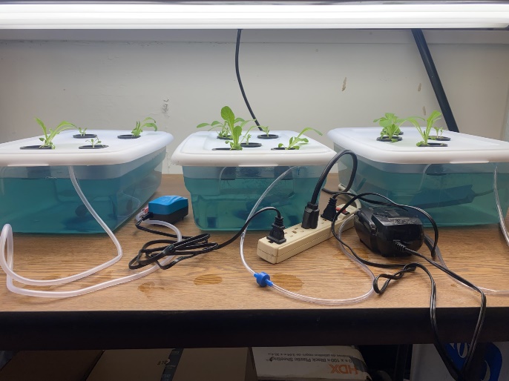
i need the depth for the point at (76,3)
I'd say 846mm.

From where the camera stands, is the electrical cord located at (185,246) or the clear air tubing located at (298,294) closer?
The nearer one is the clear air tubing.

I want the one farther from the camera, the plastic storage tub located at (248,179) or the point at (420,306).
It's the plastic storage tub located at (248,179).

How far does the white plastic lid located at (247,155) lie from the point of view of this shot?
Approximately 696mm.

